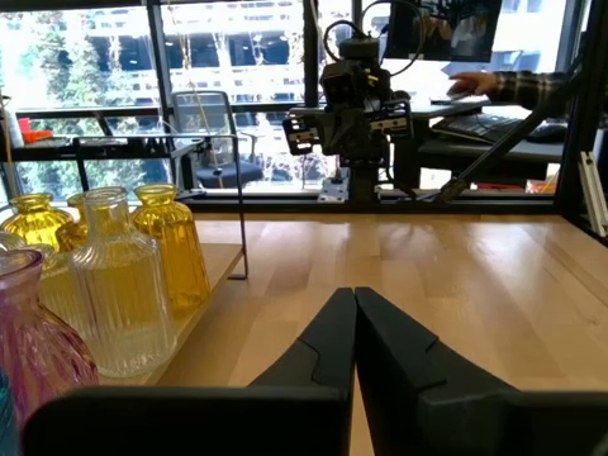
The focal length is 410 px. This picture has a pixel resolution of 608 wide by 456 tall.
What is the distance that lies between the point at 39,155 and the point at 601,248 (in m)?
2.126

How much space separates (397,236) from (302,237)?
0.475 feet

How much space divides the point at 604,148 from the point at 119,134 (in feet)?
6.472

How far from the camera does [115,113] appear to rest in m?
2.706

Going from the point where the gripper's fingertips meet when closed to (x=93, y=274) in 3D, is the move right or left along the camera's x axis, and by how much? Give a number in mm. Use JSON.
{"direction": "left", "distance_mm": 155}

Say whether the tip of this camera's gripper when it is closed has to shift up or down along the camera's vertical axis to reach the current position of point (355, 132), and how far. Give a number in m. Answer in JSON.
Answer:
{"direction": "up", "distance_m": 0.148}

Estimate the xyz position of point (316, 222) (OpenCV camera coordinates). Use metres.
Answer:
(0.020, -0.009, 0.689)

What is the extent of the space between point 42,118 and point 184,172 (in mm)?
1043

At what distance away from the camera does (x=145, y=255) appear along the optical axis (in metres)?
0.281

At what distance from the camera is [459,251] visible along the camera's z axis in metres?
0.565

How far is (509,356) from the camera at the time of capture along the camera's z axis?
354 millimetres

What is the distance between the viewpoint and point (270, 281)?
500 mm

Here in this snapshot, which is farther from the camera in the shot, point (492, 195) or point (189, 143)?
point (189, 143)

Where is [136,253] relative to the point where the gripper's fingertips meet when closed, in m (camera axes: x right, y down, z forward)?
(-0.126, -0.003, 0.171)

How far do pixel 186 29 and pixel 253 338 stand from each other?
8.920ft

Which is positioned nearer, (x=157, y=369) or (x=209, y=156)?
(x=157, y=369)

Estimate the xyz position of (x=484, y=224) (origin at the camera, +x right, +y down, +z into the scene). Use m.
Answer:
(0.292, -0.005, 0.657)

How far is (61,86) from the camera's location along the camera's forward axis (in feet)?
8.858

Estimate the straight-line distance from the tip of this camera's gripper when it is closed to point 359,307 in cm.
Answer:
1.8

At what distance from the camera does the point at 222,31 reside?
261.4 centimetres

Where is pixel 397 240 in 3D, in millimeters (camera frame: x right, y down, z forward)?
(138, 18, 606)

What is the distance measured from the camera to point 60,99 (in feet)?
8.917

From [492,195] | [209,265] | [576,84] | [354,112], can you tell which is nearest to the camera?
[209,265]

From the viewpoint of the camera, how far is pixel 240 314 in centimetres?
43.5

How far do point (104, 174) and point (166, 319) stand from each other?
213.3 cm

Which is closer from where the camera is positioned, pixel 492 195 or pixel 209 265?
pixel 209 265

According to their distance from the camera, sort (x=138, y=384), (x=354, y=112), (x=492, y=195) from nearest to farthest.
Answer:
(x=138, y=384)
(x=354, y=112)
(x=492, y=195)
